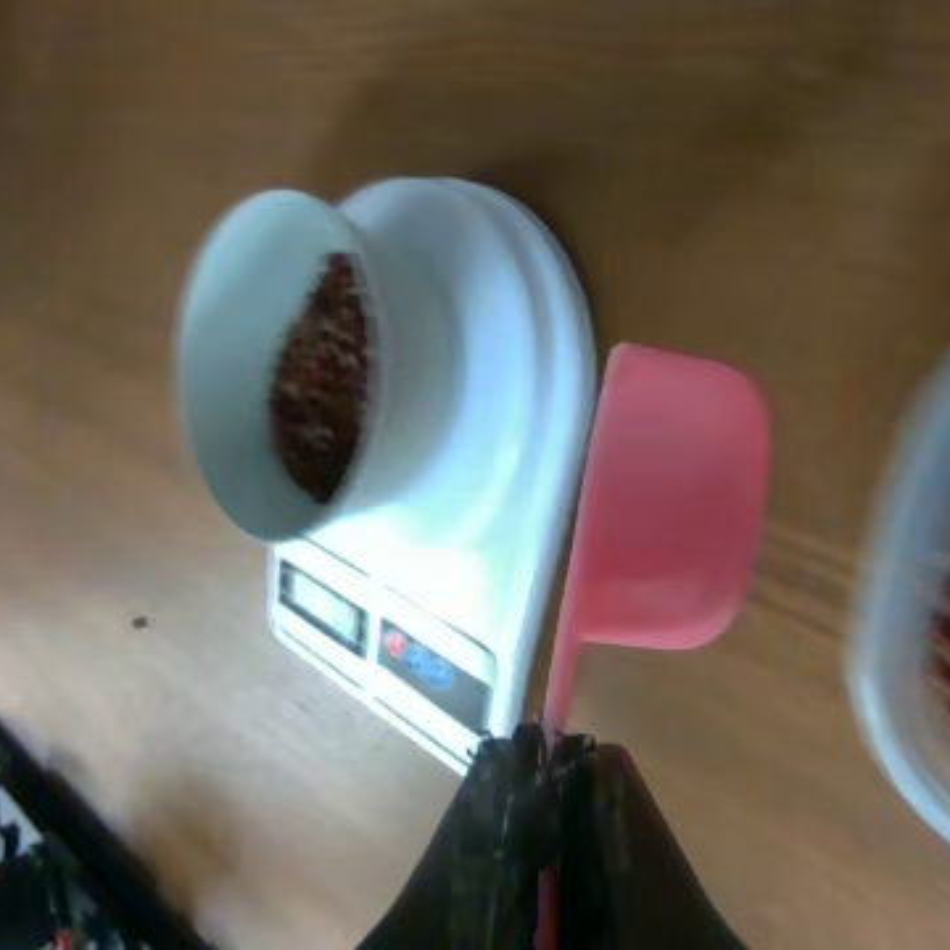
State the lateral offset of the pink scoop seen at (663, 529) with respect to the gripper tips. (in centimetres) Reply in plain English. That's 1.2 cm right.
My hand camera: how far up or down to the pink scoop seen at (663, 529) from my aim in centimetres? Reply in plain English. Jog 1.9 cm up.
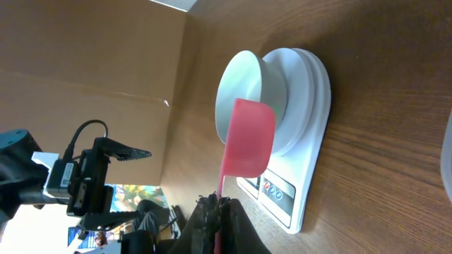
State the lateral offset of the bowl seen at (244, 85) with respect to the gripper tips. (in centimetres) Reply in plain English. That's 2.8 cm right.
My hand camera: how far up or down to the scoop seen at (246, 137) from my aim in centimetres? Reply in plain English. Jog 1.9 cm up.
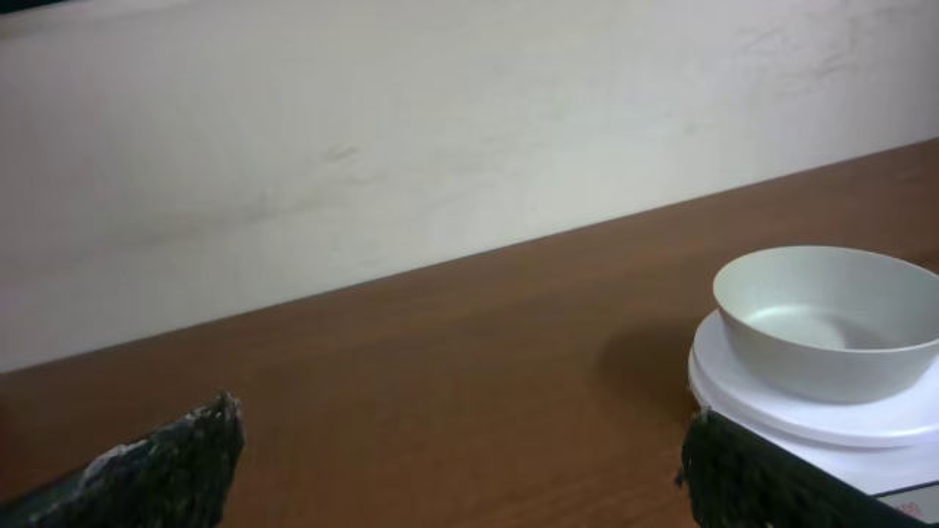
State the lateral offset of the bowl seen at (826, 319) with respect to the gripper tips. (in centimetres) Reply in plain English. That's 24.5 cm right.
